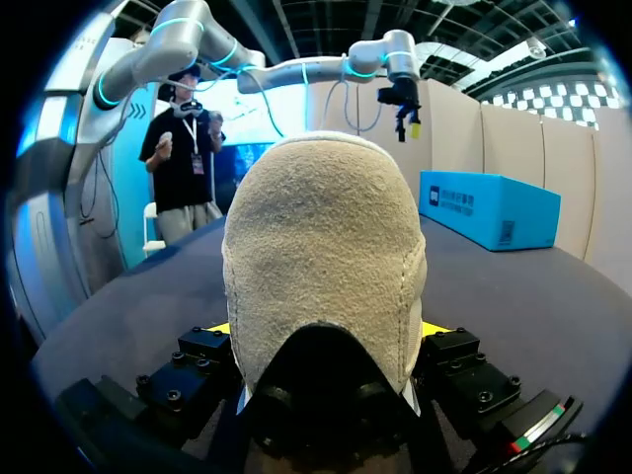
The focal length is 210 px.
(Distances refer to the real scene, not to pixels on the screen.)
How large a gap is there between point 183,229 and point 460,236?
3.767ft

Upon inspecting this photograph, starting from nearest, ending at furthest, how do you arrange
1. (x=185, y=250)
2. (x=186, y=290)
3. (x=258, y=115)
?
(x=186, y=290), (x=185, y=250), (x=258, y=115)

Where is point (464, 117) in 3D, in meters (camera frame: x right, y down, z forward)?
(1.344, -1.256, 1.461)

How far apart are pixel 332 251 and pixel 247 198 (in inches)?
1.40

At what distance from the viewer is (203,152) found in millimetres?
902

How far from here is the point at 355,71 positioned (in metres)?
0.49

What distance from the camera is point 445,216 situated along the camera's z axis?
1.530 ft

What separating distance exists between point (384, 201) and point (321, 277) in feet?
0.11

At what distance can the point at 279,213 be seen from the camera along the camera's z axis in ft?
0.22

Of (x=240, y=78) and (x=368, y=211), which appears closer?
(x=368, y=211)

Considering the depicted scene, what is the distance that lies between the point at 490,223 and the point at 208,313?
0.45 metres

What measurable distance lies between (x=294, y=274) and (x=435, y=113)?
1999 mm

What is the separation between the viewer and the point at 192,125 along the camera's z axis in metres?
0.79

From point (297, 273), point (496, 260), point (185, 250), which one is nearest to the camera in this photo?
point (297, 273)

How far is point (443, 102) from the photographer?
1369mm

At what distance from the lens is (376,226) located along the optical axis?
0.07 metres

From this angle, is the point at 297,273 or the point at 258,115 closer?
the point at 297,273

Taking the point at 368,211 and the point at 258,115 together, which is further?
the point at 258,115

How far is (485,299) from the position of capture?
172 millimetres

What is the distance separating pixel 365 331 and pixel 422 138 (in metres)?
1.90

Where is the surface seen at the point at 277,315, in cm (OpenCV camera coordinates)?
(-1.7, 2.4, 6.3)

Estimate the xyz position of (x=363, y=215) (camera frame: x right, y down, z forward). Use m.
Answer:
(0.011, -0.009, 0.066)

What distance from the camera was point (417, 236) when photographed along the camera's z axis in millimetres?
72
